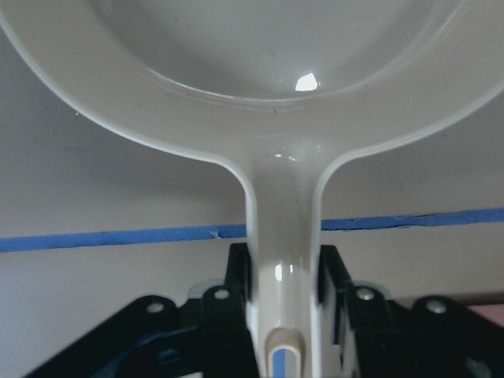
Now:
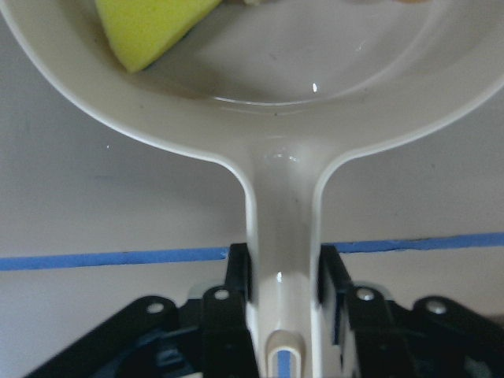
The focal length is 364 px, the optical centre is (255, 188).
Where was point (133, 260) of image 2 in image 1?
[113, 241]
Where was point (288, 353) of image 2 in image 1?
[288, 351]
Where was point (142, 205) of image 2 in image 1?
[120, 180]
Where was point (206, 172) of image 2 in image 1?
hidden
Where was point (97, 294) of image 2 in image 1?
[74, 278]
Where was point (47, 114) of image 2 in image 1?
[4, 75]
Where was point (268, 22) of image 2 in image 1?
out of view
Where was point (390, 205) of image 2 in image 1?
[395, 178]
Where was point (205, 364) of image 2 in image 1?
on the gripper
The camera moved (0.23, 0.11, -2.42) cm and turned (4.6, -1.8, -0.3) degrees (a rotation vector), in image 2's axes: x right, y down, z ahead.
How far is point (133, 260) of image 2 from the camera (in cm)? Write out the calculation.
Same point in image 1: (113, 241)
Lens distortion: small
Corrected for the turn = (113, 241) rotated by (-4.6, 1.8, 0.3) degrees = (124, 270)
Parallax in y = 270 − 260 = 10 px
Pixels from centre = 270 − 188 = 82 px
Depth = (focal length × move down − pixels from centre × move ahead) ÷ parallax = (364 × 0.11 − 82 × (-2.42)) ÷ 10 = (40.04 − (-198.44)) ÷ 10 = 238.48 ÷ 10 = 23.8 cm
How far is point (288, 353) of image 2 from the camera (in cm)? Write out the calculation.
Same point in image 1: (288, 351)
Lens distortion: small
Corrected for the turn = (288, 351) rotated by (-4.6, 1.8, 0.3) degrees = (300, 388)
Parallax in y = 388 − 353 = 35 px
Pixels from centre = 388 − 188 = 200 px
Depth = (focal length × move down − pixels from centre × move ahead) ÷ parallax = (364 × 0.11 − 200 × (-2.42)) ÷ 35 = (40.04 − (-484)) ÷ 35 = 524.04 ÷ 35 = 15.0 cm
